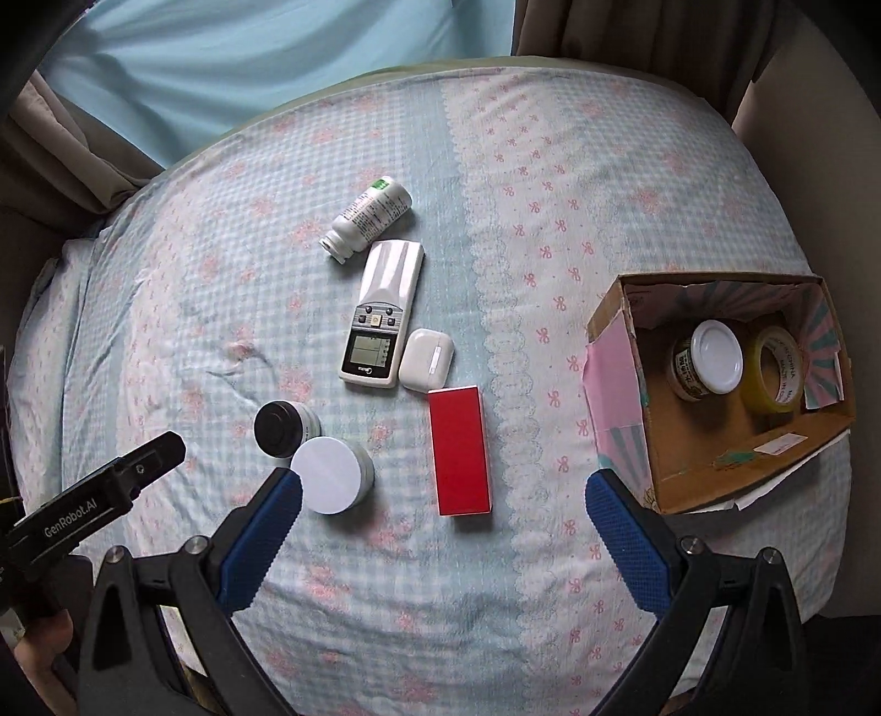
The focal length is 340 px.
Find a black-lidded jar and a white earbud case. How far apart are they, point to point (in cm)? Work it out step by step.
Black-lidded jar: pixel (281, 428), depth ≈ 28.1 cm
White earbud case: pixel (427, 360), depth ≈ 30.7 cm
Difference in the image plane ≈ 14.7 cm
Depth difference = 30.7 − 28.1 = 2.6 cm
Distance = √(difference in the image plane² + depth difference²) = √(14.7² + 2.6²) = 14.9 cm
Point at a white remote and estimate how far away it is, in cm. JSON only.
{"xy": [382, 314], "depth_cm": 32.3}
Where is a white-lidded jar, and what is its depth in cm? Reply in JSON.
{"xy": [333, 482], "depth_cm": 27.0}
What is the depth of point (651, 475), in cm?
18.8
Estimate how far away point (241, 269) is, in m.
0.38
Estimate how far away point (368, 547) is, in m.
0.29
